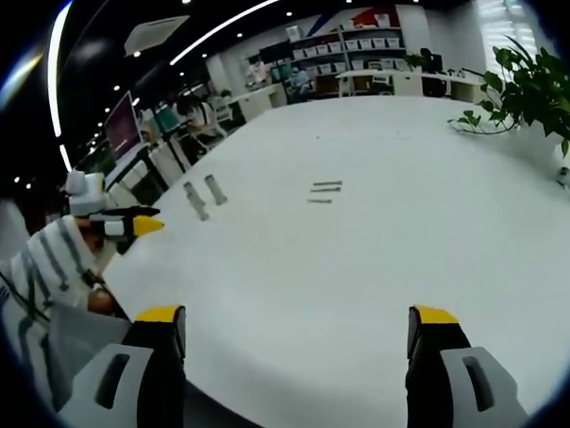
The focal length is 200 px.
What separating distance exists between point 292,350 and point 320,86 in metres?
5.398

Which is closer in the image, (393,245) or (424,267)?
(424,267)

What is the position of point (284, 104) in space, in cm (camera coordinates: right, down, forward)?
(-2.1, -216.0, 352.0)

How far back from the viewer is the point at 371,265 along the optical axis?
0.681 ft

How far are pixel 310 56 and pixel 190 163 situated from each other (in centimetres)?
410.7

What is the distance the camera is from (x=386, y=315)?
15.9cm

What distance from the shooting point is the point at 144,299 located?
0.266 metres

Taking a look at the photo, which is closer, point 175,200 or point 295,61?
point 175,200

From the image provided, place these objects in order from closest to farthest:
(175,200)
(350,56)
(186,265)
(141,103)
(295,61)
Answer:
(186,265), (175,200), (141,103), (350,56), (295,61)

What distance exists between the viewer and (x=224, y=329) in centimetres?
19.8

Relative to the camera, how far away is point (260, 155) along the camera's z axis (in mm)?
545

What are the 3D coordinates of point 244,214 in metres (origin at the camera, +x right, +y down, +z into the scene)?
(-0.072, 0.000, 0.354)

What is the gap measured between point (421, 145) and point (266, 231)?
1.281ft

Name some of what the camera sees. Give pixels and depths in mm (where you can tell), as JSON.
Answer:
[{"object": "cotter pins", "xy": [324, 190], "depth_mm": 336}, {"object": "striped sleeve", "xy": [50, 264]}]

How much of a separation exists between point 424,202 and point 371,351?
0.221 m

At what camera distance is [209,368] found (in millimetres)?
161

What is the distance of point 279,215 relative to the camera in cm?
32.1

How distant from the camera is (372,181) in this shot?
316mm
